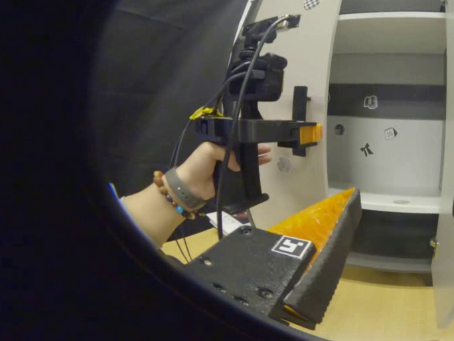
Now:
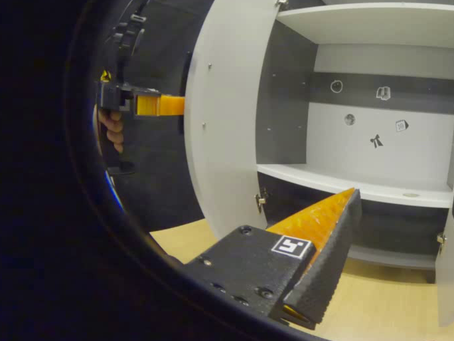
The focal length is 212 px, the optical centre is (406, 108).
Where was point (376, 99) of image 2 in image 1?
[363, 108]
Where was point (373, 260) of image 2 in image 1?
[370, 266]
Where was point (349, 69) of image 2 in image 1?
[335, 79]
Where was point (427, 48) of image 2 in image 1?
[411, 55]
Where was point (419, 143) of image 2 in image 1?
[409, 150]
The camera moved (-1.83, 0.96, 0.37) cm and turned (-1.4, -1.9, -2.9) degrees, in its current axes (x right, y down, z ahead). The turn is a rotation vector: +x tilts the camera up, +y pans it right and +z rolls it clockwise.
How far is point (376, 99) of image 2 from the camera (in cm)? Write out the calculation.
Match in image 1: (363, 108)
Lens distortion: small
Corrected for the turn = (363, 108) rotated by (1.4, 1.9, 2.9) degrees = (370, 101)
Shift in x = 370 - 376 = -6 px, too small to triangulate
Depth by eye ≈ 66.0 cm
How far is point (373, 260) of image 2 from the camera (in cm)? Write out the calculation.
Match in image 1: (370, 266)
Lens distortion: too large to triangulate
Depth by eye ≈ 46.1 cm
